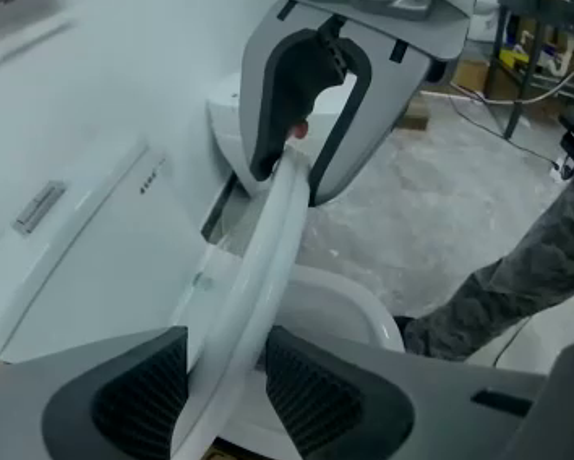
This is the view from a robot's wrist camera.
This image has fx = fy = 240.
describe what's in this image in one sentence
Grey grippers with black pads are around a raised white toilet seat or lid above a toilet bowl, with a concrete floor and a person's camouflage-trousered leg at the right.
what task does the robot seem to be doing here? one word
Cleaning
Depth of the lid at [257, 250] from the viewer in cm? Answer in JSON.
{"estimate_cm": 12.1}
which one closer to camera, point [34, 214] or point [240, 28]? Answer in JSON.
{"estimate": "point [34, 214]"}
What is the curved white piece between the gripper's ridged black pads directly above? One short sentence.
It is above the white toilet bowl.
